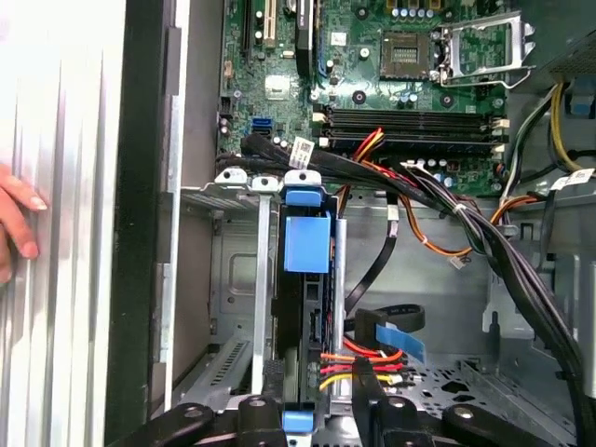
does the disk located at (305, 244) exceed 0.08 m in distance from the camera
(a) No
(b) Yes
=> (b)
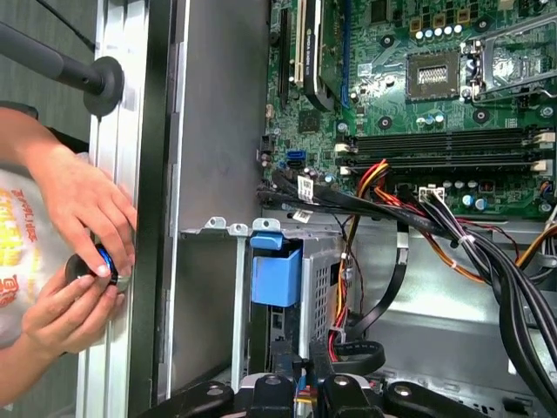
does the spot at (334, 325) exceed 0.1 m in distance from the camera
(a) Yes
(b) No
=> (a)
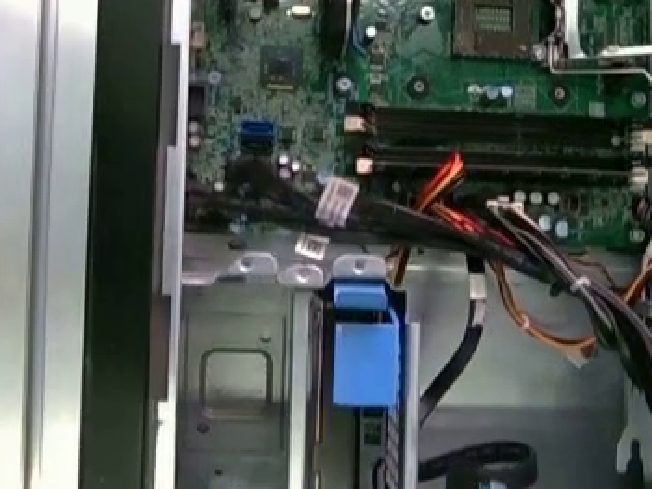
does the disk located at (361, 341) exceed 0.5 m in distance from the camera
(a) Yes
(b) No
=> (b)
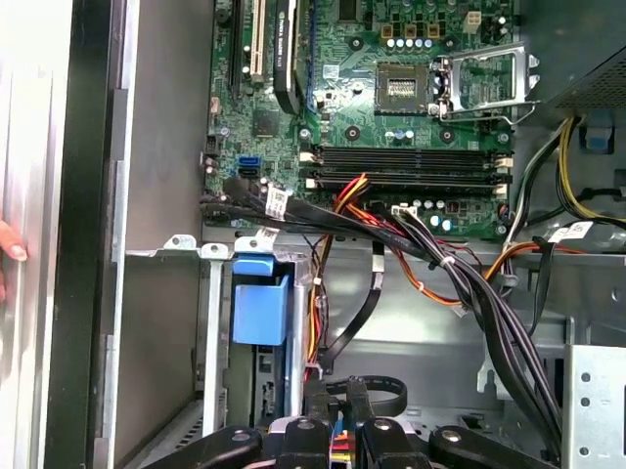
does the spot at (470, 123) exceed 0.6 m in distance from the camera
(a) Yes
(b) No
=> (b)
